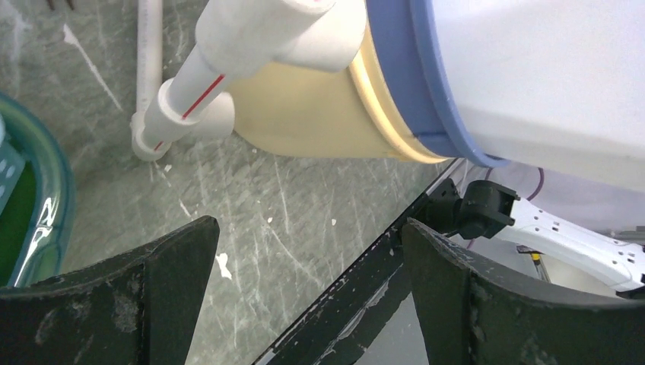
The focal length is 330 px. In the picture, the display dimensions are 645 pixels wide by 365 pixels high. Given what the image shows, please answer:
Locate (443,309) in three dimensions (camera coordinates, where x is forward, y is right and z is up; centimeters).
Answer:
(9.8, 3.7, -3.7)

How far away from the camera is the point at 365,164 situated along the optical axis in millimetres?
557

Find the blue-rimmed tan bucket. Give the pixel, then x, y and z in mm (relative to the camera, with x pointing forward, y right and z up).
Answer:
(304, 114), at (298, -15, 64)

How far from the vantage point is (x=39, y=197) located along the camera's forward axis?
0.667 ft

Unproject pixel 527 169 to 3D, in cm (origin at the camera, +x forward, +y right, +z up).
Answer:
(75.6, 47.8, 3.4)

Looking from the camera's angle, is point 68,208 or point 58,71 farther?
point 58,71

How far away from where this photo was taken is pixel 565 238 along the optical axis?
48.4 cm

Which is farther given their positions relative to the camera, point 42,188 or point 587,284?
point 587,284

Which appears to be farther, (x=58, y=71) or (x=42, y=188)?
(x=58, y=71)

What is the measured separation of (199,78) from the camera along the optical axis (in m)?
0.168

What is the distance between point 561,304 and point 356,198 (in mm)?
482

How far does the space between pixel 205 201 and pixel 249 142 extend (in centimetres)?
9.3

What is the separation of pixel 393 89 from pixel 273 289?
314 millimetres

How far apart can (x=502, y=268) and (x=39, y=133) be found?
10.51 inches

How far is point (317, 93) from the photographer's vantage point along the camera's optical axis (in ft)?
0.885

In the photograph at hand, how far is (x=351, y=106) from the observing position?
0.832 ft

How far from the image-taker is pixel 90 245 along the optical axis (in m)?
0.325

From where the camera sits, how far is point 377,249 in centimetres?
54.4
